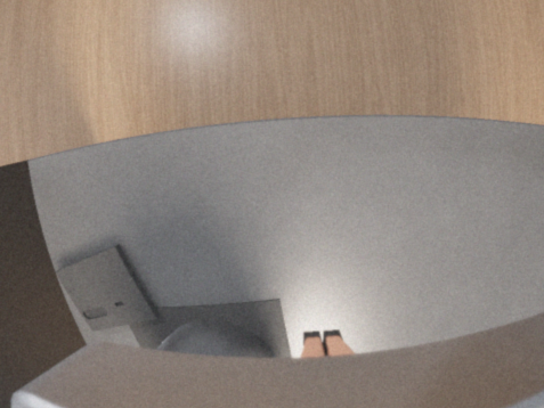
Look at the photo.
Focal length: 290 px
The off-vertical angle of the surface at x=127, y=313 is 90 degrees.
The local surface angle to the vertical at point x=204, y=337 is 9 degrees.
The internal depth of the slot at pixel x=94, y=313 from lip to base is 0.5 cm.
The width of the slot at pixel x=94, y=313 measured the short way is 1.6 cm.
